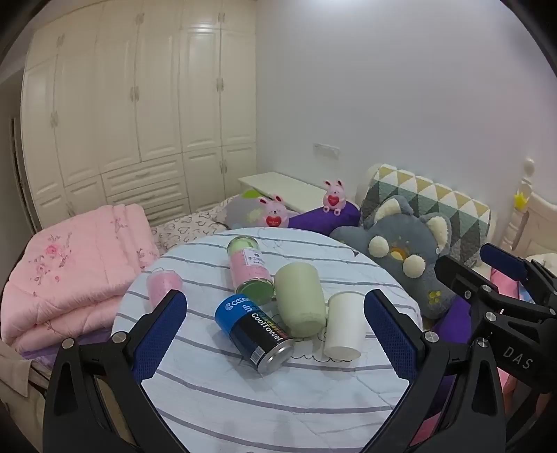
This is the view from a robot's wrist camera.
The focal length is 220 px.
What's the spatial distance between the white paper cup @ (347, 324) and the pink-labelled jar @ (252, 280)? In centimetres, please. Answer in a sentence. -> The straight-line distance between the white paper cup @ (347, 324) and the pink-labelled jar @ (252, 280) is 15.9 centimetres.
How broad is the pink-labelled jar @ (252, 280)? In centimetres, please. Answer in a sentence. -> The pink-labelled jar @ (252, 280) is approximately 5.9 centimetres in width.
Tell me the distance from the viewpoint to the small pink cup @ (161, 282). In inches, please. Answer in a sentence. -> The range from the camera to the small pink cup @ (161, 282) is 12.5 inches.
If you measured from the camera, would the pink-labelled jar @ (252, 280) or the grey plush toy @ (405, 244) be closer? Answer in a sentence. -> In the depth comparison of the pink-labelled jar @ (252, 280) and the grey plush toy @ (405, 244), the closer one is the pink-labelled jar.
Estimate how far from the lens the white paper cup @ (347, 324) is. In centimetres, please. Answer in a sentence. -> The camera is separated from the white paper cup @ (347, 324) by 25.6 centimetres.
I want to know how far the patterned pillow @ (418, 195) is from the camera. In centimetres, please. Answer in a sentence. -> Seen from the camera, the patterned pillow @ (418, 195) lies at a depth of 82.8 centimetres.
